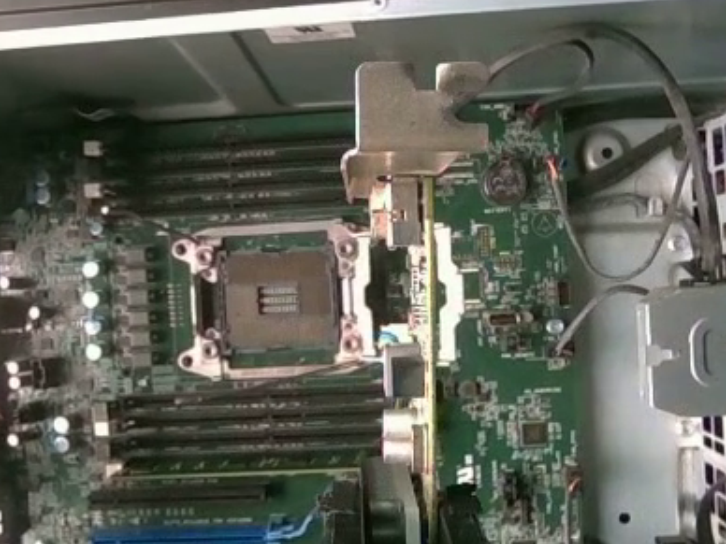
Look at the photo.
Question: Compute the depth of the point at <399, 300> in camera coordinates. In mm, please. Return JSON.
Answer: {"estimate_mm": 363}

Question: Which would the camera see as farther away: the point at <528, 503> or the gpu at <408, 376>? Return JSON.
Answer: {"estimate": "point at <528, 503>"}

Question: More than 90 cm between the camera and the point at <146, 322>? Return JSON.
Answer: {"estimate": false}

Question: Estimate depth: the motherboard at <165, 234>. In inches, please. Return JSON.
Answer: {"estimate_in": 14.5}

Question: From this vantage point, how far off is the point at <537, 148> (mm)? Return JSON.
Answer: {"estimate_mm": 360}

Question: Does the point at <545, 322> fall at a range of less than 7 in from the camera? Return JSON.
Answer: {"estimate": false}

